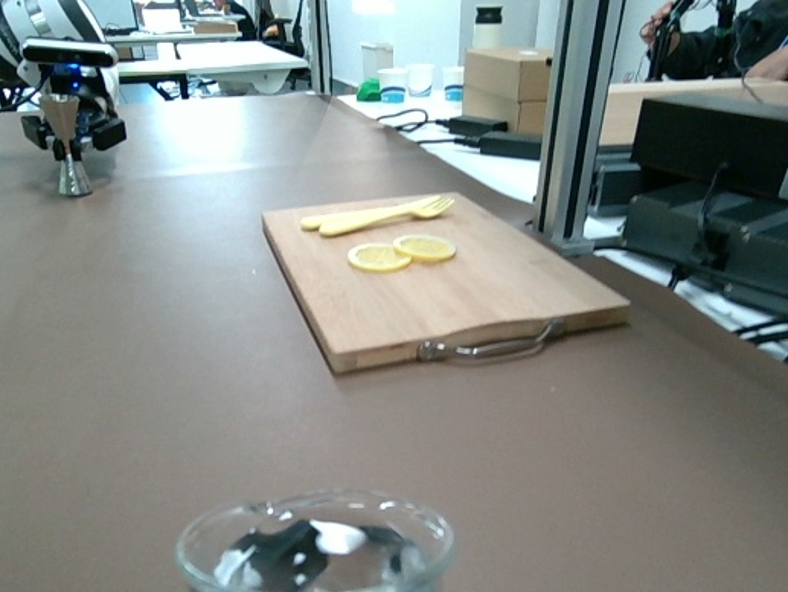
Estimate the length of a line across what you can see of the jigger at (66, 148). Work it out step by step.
Physical span ≈ 12.4 cm
Edges: (58, 95), (73, 196)
Span in pixels = √((73 − 58)² + (196 − 95)²) = 102 px
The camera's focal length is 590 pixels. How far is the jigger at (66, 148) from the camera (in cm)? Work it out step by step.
Distance = focal length × physical span ÷ span in pixels = 590 × 12.4 ÷ 102 = 71.7 cm
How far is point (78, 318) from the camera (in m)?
0.481
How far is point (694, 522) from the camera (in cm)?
28.8
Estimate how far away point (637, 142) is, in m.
0.665
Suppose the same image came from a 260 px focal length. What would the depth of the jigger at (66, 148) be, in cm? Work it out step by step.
Distance = focal length × physical span ÷ span in pixels = 260 × 12.4 ÷ 102 = 31.6 cm
